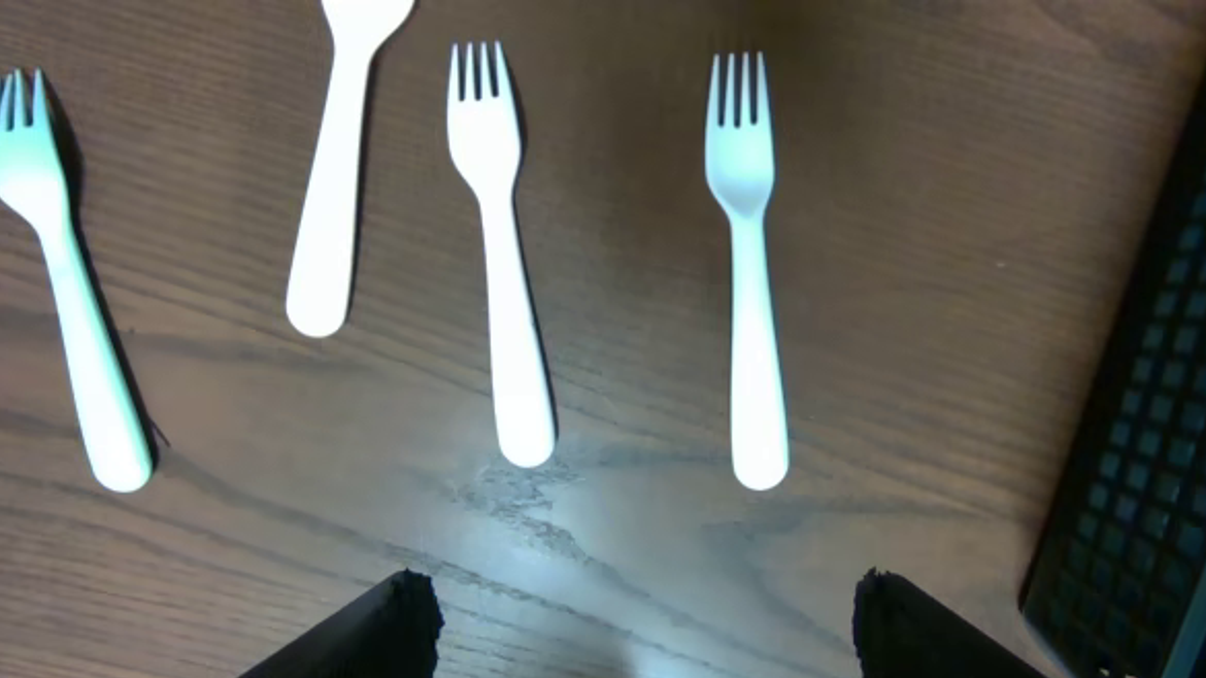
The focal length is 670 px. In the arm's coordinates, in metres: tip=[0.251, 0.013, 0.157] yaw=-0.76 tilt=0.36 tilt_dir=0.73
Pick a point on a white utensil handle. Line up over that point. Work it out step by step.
White utensil handle: pixel (761, 450)
Spot straight below the gripper: (625, 414)
Error right in the image ≈ 0.053 m
Error up in the image ≈ -0.014 m
Image right, in the arm's axes = (cos(yaw), sin(yaw)) = (cos(-0.76), sin(-0.76)) = (0.725, -0.689)
Image up, in the arm's axes = (-sin(yaw), cos(yaw)) = (0.689, 0.725)
Move = error right * image right + error up * image up = 0.053 * (0.725, -0.689) + (-0.014) * (0.689, 0.725) = (0.029, -0.047) m
New position = tip + move = (0.251, 0.013) + (0.029, -0.047) = (0.280, -0.034) m
Length of the move = sqrt(0.029^2 + (-0.047)^2) = 0.055 m
Lined up before moving (within 0.02 m)? 0.055 >= 0.02, so no
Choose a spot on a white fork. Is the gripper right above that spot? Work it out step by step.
White fork: pixel (739, 141)
Spot straight below the gripper: (625, 414)
Error right in the image ≈ 0.041 m
Error up in the image ≈ 0.104 m
Image right, in the arm's axes = (cos(yaw), sin(yaw)) = (cos(-0.76), sin(-0.76)) = (0.725, -0.689)
Image up, in the arm's axes = (-sin(yaw), cos(yaw)) = (0.689, 0.725)
Move = error right * image right + error up * image up = 0.041 * (0.725, -0.689) + 0.104 * (0.689, 0.725) = (0.101, 0.047) m
New position = tip + move = (0.251, 0.013) + (0.101, 0.047) = (0.352, 0.060) m
Length of the move = sqrt(0.101^2 + 0.047^2) = 0.111 m
Lined up (within 0.02 m)? 0.111 >= 0.02, so no
